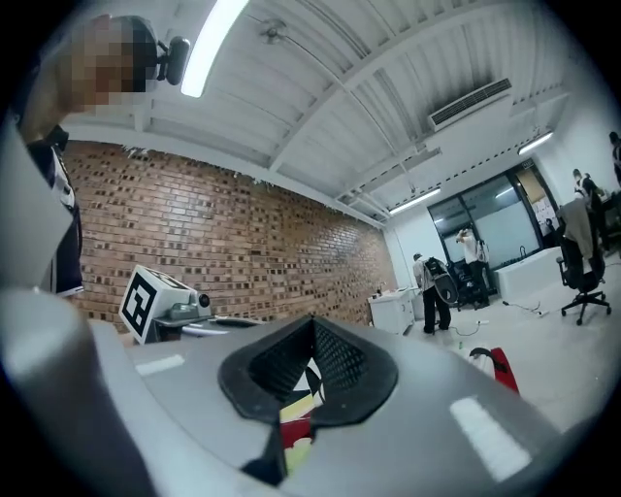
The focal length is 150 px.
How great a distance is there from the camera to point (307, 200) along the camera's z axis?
207.2cm

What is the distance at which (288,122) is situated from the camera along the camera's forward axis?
1361 mm

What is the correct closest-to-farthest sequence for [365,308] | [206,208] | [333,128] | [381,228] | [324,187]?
[206,208] < [333,128] < [365,308] < [324,187] < [381,228]

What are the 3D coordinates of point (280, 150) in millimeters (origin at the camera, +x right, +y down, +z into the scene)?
(-405, -1145, 1579)

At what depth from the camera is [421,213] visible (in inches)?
125.25

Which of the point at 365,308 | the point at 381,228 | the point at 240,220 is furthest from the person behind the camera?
the point at 381,228

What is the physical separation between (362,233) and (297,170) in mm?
1757

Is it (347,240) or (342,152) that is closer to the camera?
(342,152)

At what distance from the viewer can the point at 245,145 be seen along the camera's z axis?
150.2 cm

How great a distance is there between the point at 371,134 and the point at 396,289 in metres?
3.036

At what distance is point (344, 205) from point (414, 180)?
1.688 metres

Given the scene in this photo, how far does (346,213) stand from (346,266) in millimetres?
1082

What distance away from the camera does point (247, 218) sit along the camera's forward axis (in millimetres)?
1361

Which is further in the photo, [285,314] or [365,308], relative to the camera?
[365,308]

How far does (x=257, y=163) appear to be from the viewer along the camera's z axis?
1810 millimetres

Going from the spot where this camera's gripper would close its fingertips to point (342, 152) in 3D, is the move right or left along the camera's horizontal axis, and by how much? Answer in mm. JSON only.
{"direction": "right", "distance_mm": 408}

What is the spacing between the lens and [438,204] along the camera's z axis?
3051 mm

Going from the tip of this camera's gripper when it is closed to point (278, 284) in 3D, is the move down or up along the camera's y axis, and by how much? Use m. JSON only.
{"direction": "down", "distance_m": 0.336}

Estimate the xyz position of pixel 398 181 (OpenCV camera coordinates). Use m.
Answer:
(1.721, -1.309, 2.614)

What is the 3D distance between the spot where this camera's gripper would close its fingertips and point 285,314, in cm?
138.0

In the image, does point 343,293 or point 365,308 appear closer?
point 343,293

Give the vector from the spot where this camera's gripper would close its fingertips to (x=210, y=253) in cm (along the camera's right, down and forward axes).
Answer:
(-83.6, 1.9, 93.0)

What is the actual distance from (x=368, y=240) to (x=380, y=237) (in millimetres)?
846

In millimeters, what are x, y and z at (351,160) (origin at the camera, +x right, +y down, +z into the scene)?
(579, -1302, 2038)

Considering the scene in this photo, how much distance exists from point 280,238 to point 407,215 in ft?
11.287

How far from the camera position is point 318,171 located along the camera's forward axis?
2169 mm

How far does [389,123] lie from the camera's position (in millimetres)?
1455
